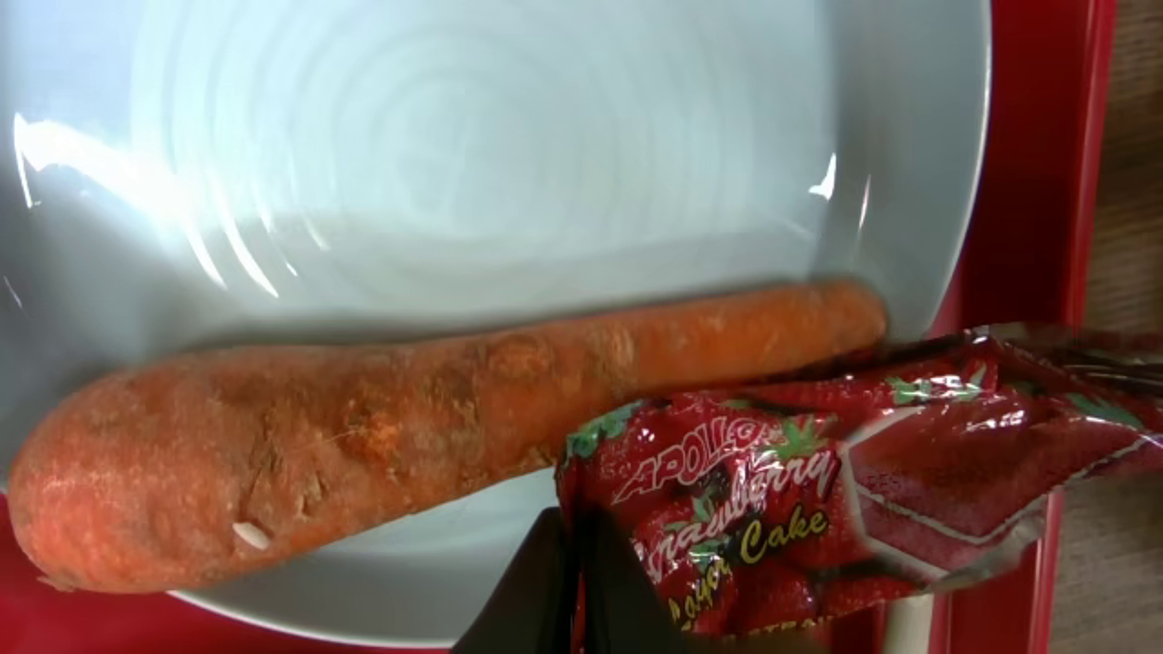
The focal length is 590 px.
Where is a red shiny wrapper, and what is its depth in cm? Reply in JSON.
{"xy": [825, 491], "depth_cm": 10.4}
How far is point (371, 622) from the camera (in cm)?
12.0
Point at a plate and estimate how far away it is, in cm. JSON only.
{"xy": [317, 171], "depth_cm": 10.9}
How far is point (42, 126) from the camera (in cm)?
10.0
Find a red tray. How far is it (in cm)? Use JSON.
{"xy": [1051, 33], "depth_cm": 11.2}
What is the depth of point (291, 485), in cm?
8.6
